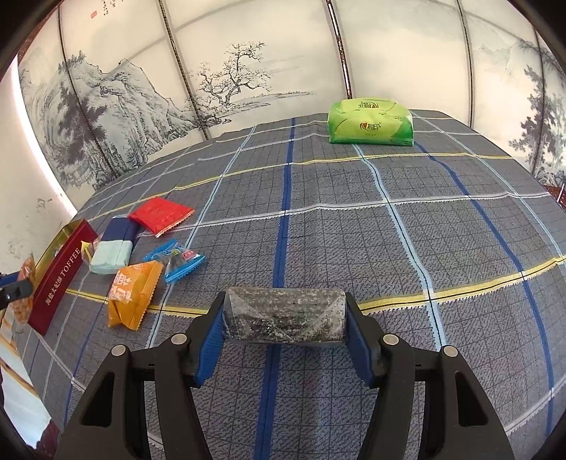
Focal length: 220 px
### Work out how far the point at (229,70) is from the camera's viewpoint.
Around 50 centimeters

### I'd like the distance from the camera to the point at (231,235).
Around 21 centimeters

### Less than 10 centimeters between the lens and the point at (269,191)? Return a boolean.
False

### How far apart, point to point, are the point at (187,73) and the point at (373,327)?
Around 79 centimeters

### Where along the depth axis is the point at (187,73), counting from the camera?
Around 50 centimeters

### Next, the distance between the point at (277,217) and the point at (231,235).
Around 5 centimeters

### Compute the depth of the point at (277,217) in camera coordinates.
Around 21 centimeters

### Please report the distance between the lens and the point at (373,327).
Around 8 centimeters

